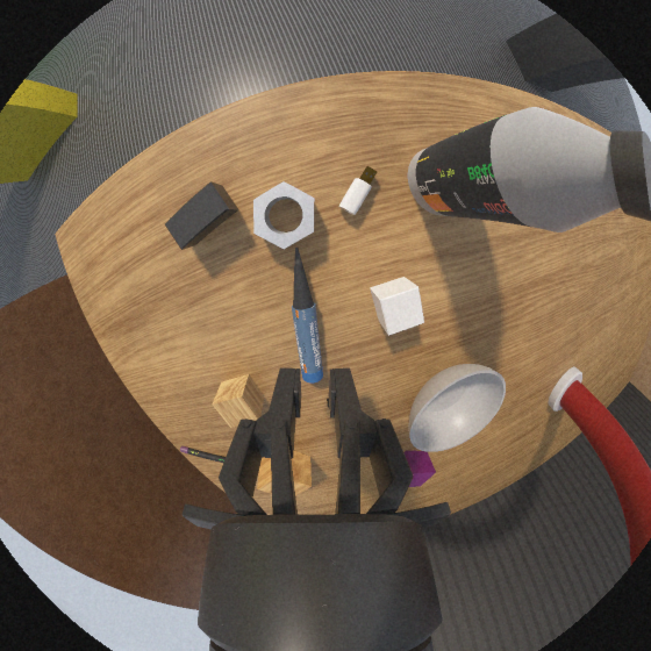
Question: Does the bowl at pixel (455,406) or the plug at pixel (358,191) sit farther from the camera? Tell me briefly.
Answer: That would be the bowl.

Question: How far back from the lens is the cube at pixel (238,400), in inches? Tell me briefly.
Answer: Looks like 7.3 in.

Question: The bottle at pixel (526,181) — depth, in inches? Tell me briefly.
Answer: That's 2.2 in.

Question: What distance is there between point (136,344) and the plug at pixel (358,191), in inches? Tell me briefly.
Answer: roughly 9.6 in

